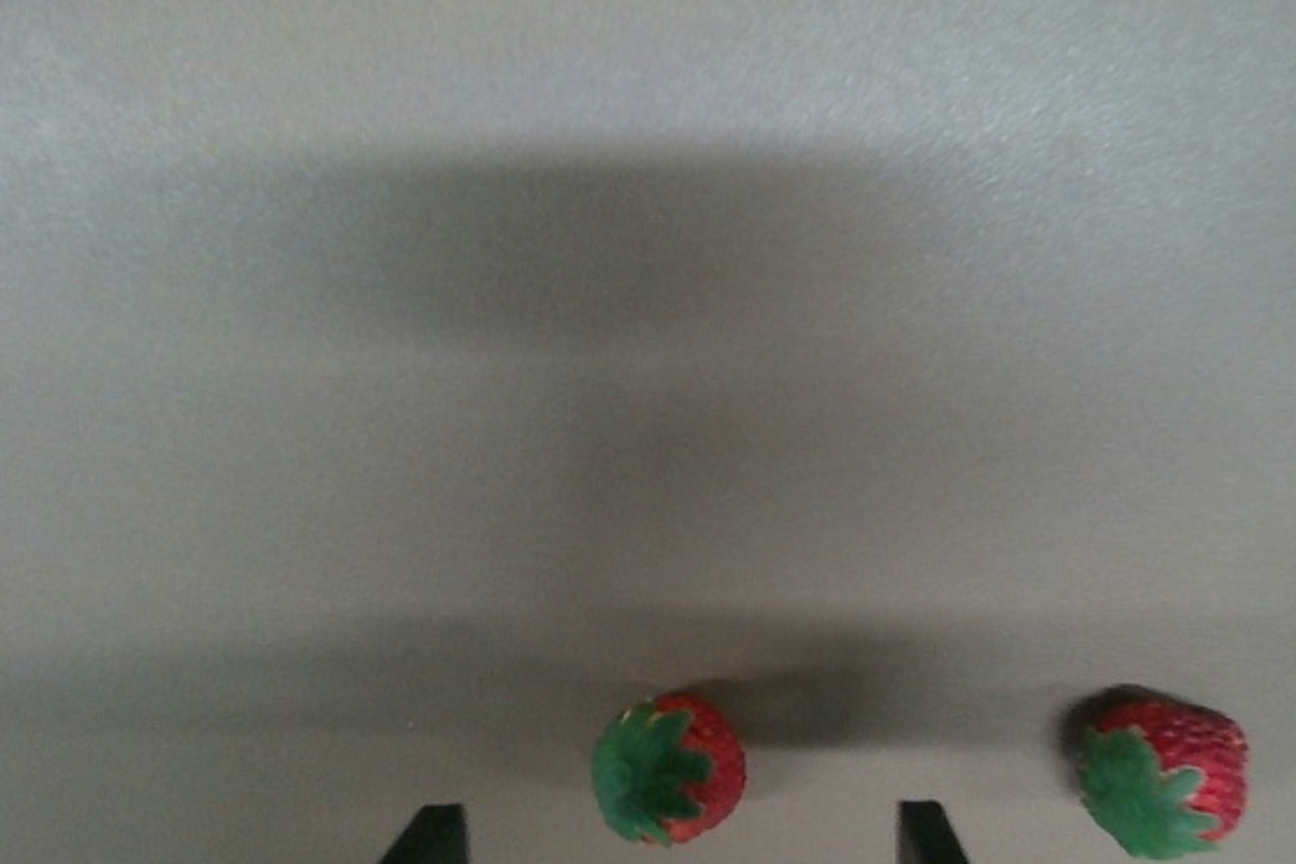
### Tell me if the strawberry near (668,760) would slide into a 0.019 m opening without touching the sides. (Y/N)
N.

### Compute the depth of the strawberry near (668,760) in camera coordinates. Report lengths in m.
0.187 m.

